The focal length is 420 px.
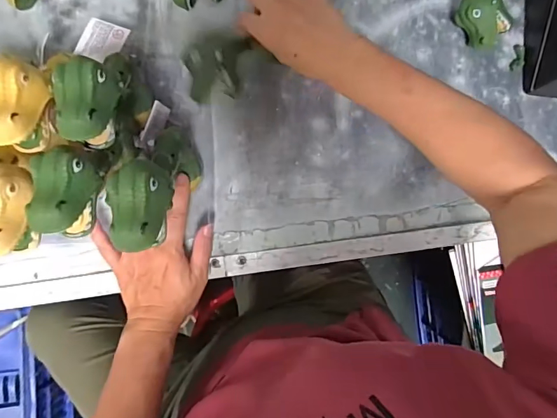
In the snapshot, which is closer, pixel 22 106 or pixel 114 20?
pixel 22 106

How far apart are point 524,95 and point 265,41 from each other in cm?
34.9

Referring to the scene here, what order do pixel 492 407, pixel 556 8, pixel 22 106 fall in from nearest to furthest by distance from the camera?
pixel 492 407 → pixel 22 106 → pixel 556 8

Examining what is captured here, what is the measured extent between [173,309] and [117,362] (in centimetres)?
7.1

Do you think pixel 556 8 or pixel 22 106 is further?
pixel 556 8

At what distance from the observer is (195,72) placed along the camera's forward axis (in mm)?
449

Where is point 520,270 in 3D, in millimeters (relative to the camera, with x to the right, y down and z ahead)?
(177, 44, 296)

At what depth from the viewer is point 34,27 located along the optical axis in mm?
519

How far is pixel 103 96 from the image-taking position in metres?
0.340

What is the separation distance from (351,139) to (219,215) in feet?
0.617

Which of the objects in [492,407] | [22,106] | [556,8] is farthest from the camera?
[556,8]

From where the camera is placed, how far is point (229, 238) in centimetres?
51.4

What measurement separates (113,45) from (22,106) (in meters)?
0.169

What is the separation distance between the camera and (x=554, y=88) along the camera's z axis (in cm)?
47.5

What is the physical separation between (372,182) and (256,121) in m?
0.163

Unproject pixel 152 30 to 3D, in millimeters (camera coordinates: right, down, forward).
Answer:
(-156, -224, 517)

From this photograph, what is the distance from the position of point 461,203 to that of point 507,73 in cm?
18.5

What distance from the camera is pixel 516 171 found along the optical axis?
1.122 feet

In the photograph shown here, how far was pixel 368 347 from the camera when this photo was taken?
33.6 centimetres

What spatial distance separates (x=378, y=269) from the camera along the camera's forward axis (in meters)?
1.188

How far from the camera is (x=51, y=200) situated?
325 mm

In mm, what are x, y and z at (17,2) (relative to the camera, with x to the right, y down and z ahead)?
(-304, -243, 496)

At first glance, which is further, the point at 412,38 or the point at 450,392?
the point at 412,38
